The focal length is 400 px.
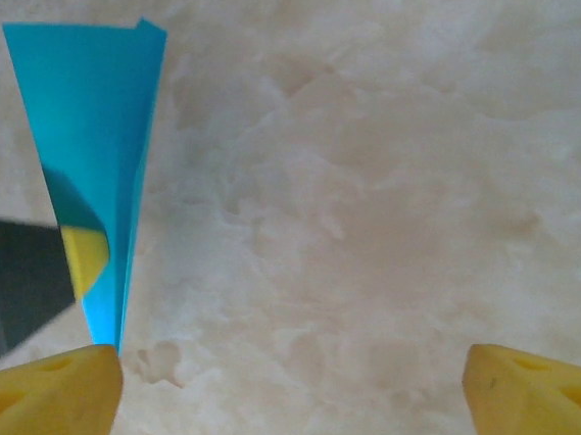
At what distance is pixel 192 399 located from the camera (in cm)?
23.7

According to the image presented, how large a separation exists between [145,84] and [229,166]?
2.74 inches

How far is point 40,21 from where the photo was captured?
1.398 feet

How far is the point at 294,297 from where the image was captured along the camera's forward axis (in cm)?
21.4

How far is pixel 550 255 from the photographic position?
0.157 meters

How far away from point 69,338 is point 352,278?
0.779ft

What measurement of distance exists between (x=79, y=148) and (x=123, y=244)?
2.08 inches

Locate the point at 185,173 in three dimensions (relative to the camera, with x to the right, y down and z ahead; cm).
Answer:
(-7.1, -3.0, 27.2)

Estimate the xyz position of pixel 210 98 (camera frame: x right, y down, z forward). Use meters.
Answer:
(-0.054, -0.081, 0.271)

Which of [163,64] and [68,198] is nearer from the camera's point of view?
[68,198]

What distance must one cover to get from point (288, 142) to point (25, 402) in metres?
0.187

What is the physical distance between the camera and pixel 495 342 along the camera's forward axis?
0.162 meters

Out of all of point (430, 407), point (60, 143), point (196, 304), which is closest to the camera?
point (430, 407)

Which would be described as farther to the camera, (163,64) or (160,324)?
(163,64)

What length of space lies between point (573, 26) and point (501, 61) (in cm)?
2.9

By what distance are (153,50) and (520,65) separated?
0.176 metres

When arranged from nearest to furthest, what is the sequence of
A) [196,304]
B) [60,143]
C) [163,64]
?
[60,143] < [196,304] < [163,64]

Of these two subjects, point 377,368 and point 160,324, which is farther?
point 160,324

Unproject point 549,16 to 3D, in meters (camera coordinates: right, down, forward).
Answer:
(0.112, -0.087, 0.171)

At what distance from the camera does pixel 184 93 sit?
28.5cm

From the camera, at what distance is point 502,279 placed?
16.5 cm

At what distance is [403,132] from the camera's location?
0.647 ft

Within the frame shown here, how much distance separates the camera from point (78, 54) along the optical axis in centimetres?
19.0
